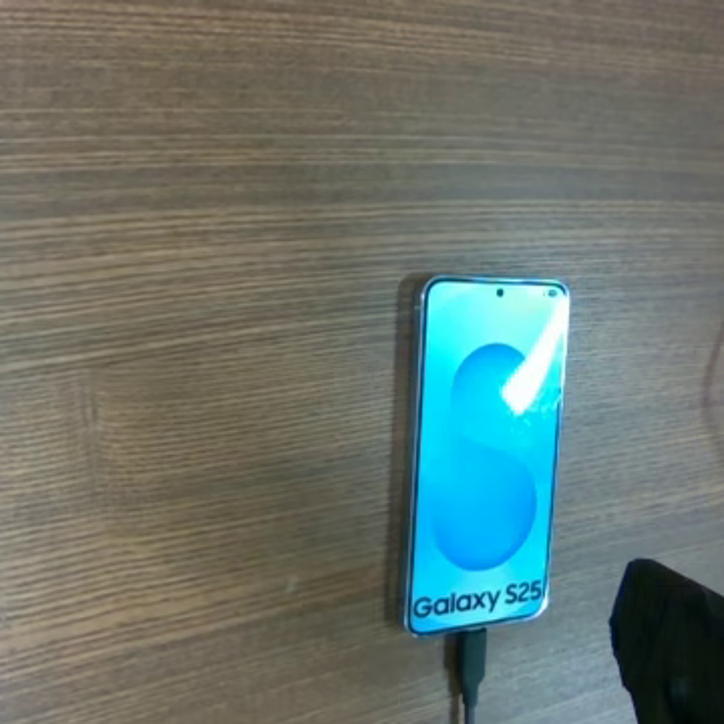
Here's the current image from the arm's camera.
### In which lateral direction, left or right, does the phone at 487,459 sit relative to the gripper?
Right

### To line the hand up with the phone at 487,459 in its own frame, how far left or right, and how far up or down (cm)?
Right 7.6 centimetres, down 8.0 centimetres

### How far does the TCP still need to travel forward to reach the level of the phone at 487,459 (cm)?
15.1 centimetres

